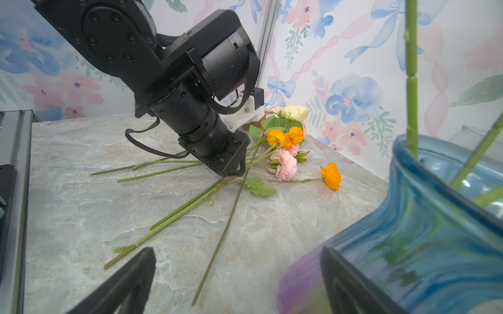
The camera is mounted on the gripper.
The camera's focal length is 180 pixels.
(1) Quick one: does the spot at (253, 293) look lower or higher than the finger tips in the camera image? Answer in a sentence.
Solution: In the camera image, the spot at (253, 293) appears lower than the finger tips.
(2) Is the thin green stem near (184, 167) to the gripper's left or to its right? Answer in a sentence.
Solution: The lateral correction needed for the thin green stem near (184, 167) is to the left.
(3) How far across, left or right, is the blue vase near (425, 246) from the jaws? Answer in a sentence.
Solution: The left/right gap between the gripper fingers and the blue vase near (425, 246) measures 10.0 cm right.
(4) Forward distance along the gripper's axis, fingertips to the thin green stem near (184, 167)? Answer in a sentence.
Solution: The remaining forward travel before the fingers are even with the thin green stem near (184, 167) is 26.2 cm.
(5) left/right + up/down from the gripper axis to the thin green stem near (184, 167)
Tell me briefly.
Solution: You'd move 10.9 cm left and 9.8 cm down.
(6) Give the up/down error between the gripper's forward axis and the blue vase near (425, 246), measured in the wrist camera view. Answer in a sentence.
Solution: In the wrist camera image, the vertical offset of the blue vase near (425, 246) from the gripper's pointing line is 0.6 cm up.
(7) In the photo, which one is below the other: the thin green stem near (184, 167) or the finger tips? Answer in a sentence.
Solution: The finger tips appear below the thin green stem near (184, 167) in the photo.
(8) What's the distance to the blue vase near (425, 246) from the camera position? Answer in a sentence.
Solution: From where the picture was taken, the blue vase near (425, 246) is about 9.3 cm away.
